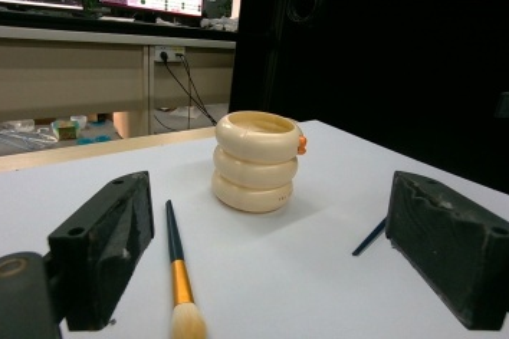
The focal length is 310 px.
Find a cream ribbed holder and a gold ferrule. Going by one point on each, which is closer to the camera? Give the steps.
Cream ribbed holder: pixel (262, 141), depth ~ 32.6 cm
Gold ferrule: pixel (183, 295), depth ~ 24.2 cm
Comparison: 24.2 < 32.6
Closer to the camera: gold ferrule
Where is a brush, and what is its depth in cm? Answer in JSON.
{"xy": [187, 322], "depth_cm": 21.6}
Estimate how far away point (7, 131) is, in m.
2.006
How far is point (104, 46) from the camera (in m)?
1.464
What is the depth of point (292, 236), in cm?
34.2
